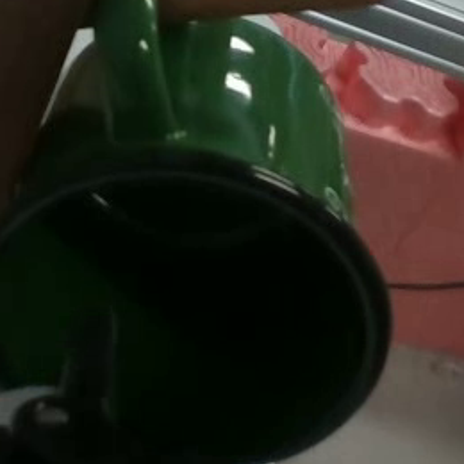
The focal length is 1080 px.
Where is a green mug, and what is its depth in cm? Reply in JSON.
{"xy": [182, 202], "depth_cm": 29.2}
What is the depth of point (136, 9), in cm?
20.7
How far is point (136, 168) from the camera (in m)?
0.205
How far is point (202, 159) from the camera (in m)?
0.206
